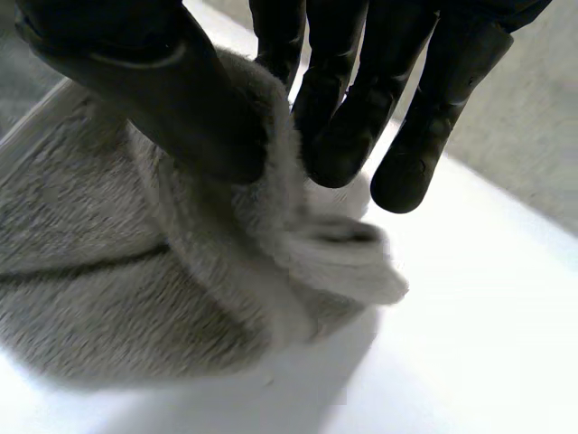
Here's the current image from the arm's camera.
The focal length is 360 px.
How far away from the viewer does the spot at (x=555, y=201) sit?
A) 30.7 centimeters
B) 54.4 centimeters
B
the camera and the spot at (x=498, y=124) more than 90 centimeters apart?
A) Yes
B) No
B
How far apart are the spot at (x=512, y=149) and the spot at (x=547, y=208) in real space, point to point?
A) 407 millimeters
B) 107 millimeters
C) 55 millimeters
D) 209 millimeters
B
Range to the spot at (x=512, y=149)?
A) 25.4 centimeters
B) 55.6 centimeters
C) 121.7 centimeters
B
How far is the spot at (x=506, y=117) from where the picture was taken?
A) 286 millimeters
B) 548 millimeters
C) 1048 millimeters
B
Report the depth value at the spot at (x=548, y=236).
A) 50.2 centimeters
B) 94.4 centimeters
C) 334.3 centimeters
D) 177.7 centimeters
A
